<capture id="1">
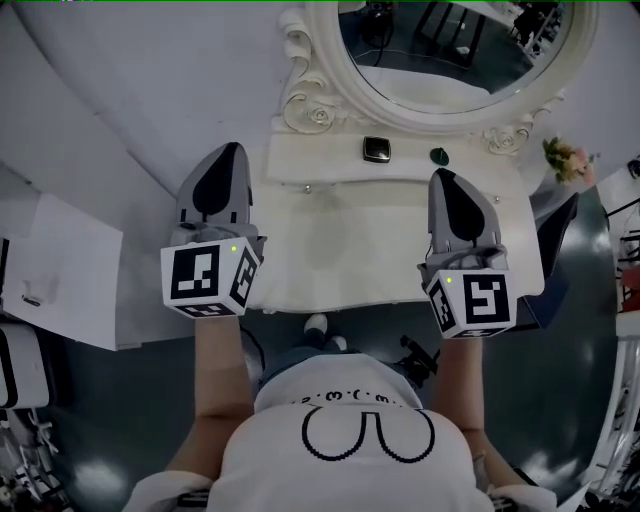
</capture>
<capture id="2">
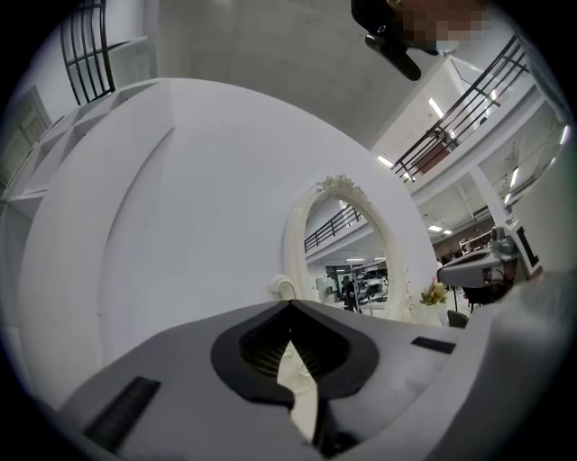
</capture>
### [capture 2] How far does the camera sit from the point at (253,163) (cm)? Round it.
53 cm

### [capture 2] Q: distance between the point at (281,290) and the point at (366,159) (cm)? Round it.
122 cm

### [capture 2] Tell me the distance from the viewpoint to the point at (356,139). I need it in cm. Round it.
325 cm

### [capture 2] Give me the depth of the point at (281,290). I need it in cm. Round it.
32 cm

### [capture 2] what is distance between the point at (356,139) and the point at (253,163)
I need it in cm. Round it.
421 cm

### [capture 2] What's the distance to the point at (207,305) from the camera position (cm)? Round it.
29 cm

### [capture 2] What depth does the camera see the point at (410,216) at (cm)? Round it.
86 cm

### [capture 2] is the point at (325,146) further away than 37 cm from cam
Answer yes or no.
yes

